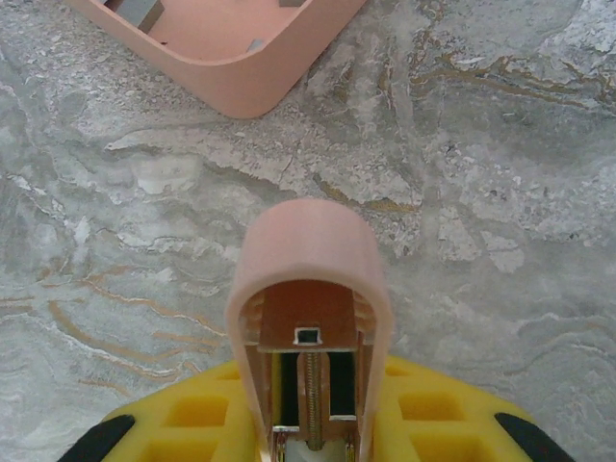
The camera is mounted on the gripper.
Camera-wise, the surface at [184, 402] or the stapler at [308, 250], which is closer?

Going with the stapler at [308, 250].

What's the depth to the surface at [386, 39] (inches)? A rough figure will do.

6 in from the camera.

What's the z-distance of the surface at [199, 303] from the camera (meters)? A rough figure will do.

That's 0.13 m.

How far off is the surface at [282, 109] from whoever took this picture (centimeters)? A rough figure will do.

That's 14 cm.

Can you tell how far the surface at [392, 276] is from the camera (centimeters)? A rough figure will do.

Roughly 13 cm.

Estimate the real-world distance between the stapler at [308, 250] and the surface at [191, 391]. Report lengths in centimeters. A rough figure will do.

Looks like 4 cm.

